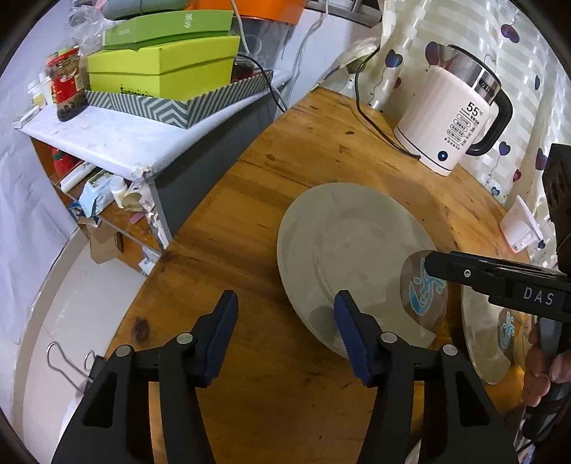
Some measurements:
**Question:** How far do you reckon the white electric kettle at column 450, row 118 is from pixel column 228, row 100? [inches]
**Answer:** Roughly 13.5 in

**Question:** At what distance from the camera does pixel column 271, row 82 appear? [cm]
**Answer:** Roughly 36.7 cm

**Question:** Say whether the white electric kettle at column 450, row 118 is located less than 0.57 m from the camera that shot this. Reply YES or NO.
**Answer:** YES

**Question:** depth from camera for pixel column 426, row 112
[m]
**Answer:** Roughly 0.262 m

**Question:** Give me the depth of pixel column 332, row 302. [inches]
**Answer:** Roughly 5.0 in

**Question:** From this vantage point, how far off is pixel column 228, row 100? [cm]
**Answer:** Roughly 25.2 cm

